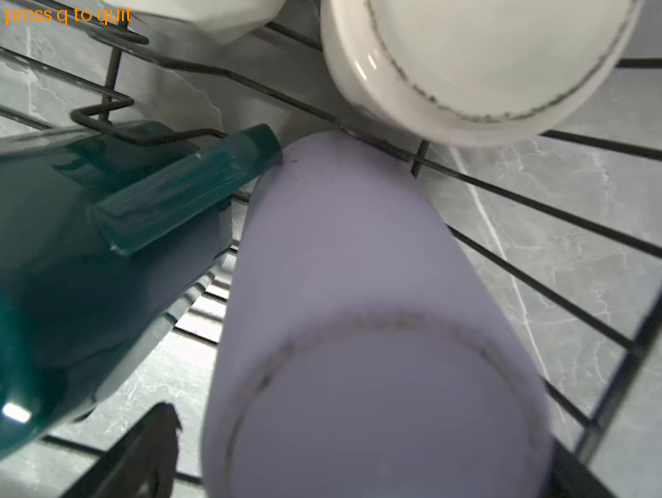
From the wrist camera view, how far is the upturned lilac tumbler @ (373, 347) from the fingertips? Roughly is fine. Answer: 5cm.
